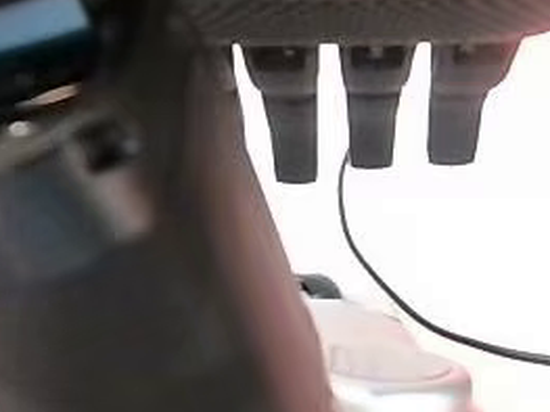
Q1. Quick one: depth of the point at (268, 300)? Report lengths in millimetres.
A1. The camera is 66mm from the point at (268, 300).

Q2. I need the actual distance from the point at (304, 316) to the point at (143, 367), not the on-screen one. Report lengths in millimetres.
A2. It comes to 27mm.

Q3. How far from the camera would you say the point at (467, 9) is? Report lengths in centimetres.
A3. 6.9cm from the camera.

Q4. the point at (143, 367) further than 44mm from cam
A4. yes

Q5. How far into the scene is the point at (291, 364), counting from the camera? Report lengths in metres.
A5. 0.070m.

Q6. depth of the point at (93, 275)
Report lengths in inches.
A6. About 2.0in from the camera.

